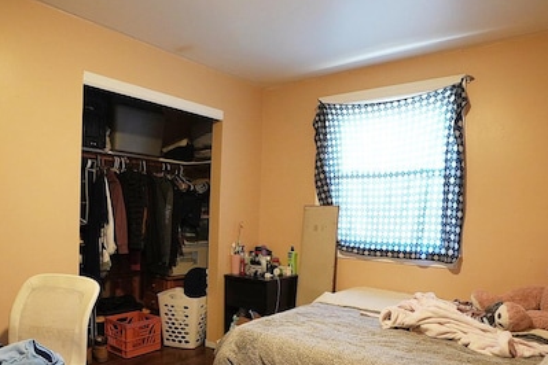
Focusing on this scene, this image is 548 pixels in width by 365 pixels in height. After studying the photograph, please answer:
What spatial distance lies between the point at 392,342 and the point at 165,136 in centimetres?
335

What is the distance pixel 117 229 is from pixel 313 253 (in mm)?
1714

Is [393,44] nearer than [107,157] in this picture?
Yes

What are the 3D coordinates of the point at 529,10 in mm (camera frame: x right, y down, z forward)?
(1481, -982, 2389)

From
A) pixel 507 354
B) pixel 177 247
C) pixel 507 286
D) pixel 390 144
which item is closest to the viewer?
pixel 507 354

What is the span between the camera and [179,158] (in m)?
4.10

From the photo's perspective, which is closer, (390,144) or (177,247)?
(390,144)

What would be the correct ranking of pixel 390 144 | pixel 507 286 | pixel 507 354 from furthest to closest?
1. pixel 390 144
2. pixel 507 286
3. pixel 507 354

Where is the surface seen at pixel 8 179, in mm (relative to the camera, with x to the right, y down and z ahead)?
(-1535, -9, 2249)

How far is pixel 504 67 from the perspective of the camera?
109 inches

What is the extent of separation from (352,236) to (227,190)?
1.19 metres

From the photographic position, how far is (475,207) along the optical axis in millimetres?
2774

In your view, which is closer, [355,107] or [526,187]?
[526,187]

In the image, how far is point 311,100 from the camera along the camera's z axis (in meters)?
3.66

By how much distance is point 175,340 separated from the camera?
11.1 feet

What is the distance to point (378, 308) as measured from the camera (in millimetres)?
2462

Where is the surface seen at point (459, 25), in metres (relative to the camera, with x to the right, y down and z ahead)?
(1.18, -0.98, 2.60)

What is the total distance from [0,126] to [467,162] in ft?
9.90

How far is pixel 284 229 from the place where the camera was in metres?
3.67

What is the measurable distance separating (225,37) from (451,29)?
4.95ft

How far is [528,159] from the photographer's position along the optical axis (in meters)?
2.62

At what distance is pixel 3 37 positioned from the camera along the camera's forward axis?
2.29 metres

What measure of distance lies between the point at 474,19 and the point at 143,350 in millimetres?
3461
